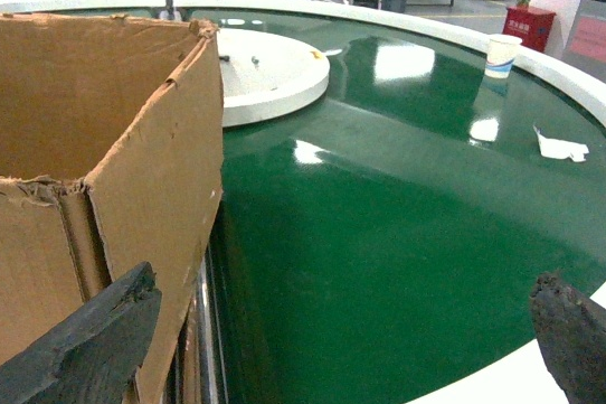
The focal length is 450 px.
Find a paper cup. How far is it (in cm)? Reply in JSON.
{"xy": [502, 54], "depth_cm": 99.8}
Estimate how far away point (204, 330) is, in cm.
36.5
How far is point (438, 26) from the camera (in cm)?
134.0
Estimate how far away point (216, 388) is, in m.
0.32
